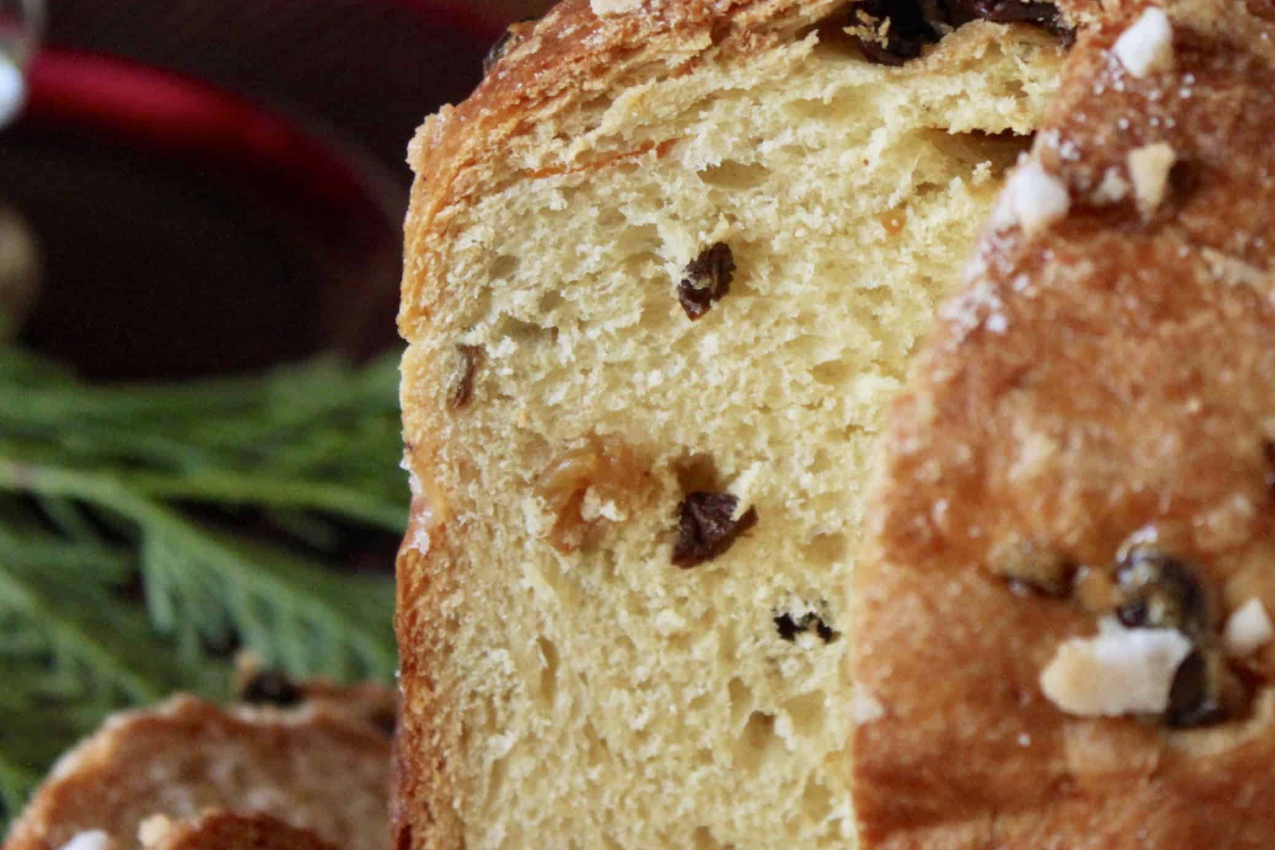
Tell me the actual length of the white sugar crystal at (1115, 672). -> 1.1 centimeters
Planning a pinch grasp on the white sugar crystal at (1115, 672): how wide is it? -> 0.7 centimeters
